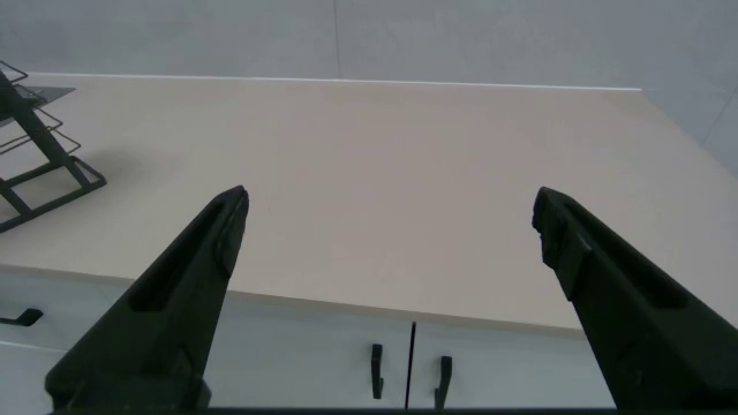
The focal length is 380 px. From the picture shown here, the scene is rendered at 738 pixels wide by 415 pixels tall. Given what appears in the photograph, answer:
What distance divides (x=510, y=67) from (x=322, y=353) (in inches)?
23.61

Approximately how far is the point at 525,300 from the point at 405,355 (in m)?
0.146

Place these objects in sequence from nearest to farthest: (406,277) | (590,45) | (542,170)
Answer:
(406,277) → (542,170) → (590,45)

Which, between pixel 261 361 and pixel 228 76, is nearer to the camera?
pixel 261 361

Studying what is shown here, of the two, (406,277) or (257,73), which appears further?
(257,73)

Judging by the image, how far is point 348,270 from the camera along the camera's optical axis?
0.380m

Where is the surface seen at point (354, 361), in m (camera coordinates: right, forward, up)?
(-0.012, 0.440, -0.181)

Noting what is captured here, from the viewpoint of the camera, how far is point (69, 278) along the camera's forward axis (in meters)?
0.401

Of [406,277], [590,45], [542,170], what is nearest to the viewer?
[406,277]

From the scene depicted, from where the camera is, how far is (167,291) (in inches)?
3.27

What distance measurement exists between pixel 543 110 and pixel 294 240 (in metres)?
0.485

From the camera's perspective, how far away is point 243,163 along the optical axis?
20.91 inches

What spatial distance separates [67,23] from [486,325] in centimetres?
100.1

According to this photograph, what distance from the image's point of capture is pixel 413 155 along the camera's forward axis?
0.534 m

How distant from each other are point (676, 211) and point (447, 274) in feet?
0.965

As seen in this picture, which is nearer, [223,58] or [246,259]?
[246,259]

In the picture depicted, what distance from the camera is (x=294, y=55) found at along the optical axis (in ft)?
2.482

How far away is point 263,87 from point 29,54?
59.2cm

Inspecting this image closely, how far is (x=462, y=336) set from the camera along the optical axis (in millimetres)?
374

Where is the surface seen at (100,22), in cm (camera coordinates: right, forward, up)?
(-54.9, 78.1, 38.5)

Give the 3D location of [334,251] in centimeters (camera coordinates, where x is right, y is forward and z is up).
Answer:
(-3.2, 39.9, -4.8)

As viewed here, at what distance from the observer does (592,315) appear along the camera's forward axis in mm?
90

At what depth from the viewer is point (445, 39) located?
68.7 centimetres
